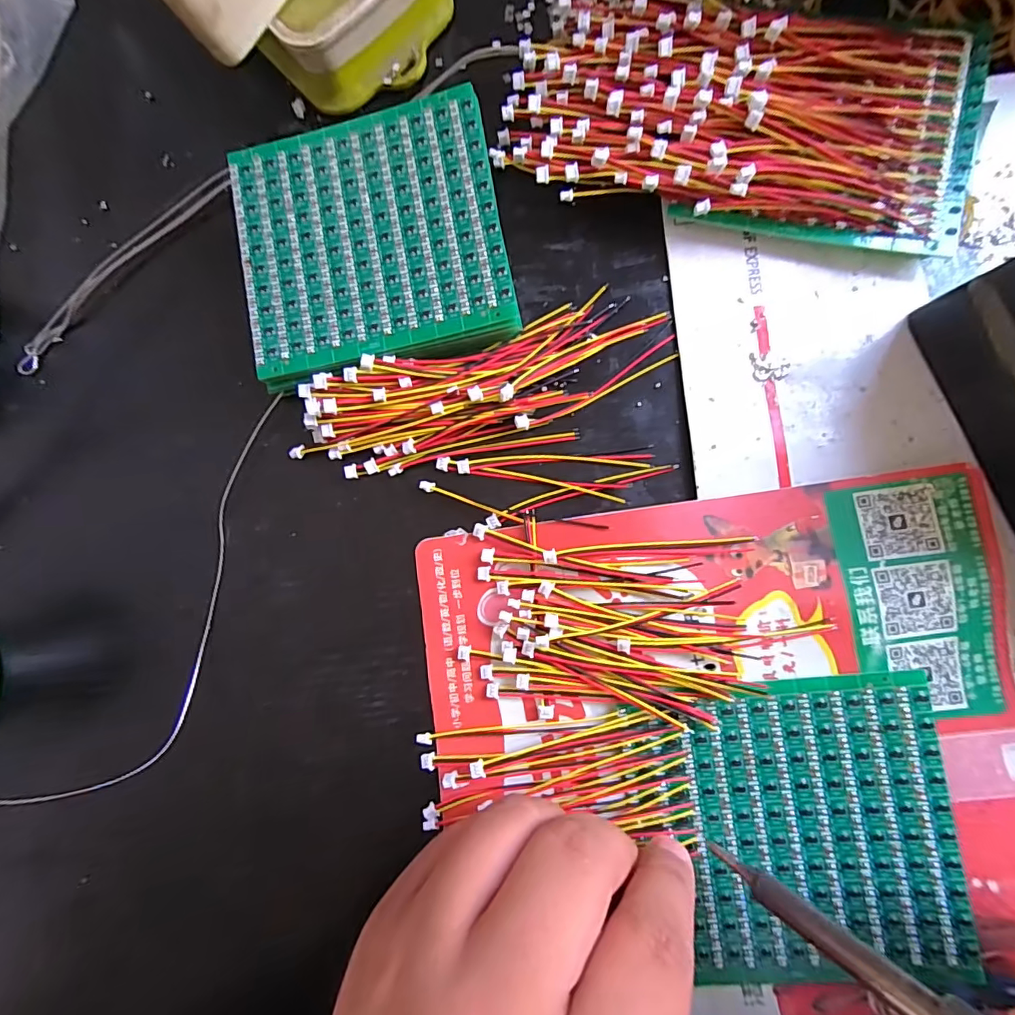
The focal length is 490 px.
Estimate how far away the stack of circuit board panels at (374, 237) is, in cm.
19.1
